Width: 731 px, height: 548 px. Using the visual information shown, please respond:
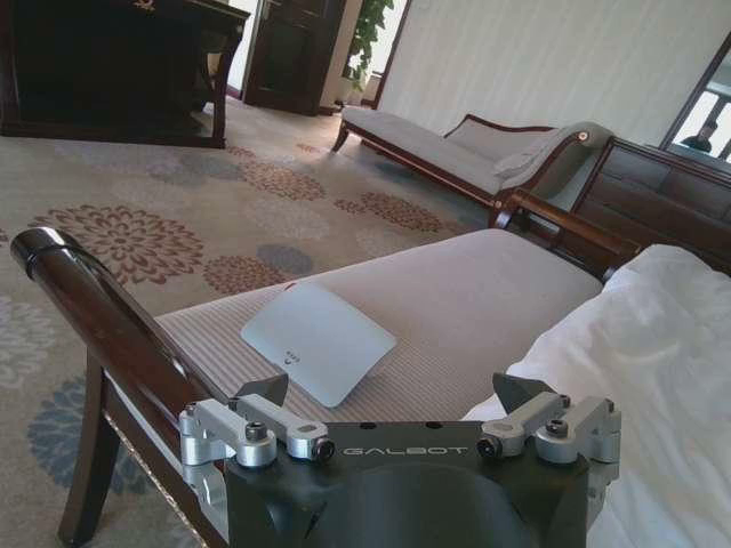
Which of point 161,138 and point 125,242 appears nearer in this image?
point 125,242

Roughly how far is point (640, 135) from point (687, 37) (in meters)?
0.602

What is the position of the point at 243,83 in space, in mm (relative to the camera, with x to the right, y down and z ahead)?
(-1120, -1776, 4046)

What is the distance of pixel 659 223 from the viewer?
2.663 meters

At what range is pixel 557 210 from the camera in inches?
65.31

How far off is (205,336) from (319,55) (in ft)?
14.157

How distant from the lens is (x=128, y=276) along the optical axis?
56.56 inches

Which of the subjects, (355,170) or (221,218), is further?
(355,170)

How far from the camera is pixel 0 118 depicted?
1962 millimetres

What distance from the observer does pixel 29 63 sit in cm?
213.0

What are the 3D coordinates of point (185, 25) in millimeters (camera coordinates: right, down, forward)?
(-1043, -1459, 2553)

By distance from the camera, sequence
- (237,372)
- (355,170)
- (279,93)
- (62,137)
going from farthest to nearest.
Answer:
(279,93) > (355,170) > (62,137) > (237,372)

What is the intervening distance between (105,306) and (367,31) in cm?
536.2

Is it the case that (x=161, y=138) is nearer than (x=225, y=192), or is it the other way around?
(x=225, y=192)

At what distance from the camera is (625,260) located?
1502 mm

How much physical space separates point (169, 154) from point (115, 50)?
1.961 feet

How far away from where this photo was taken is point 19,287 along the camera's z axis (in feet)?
4.111

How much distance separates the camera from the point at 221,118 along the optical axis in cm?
272.3

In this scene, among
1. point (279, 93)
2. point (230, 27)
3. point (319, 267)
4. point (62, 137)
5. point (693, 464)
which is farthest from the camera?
point (279, 93)

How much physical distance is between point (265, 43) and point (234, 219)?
2637 millimetres

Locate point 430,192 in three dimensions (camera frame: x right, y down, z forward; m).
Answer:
(0.484, -0.686, 3.512)

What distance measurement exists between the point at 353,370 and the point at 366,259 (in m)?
1.516

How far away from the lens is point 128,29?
2.345 m
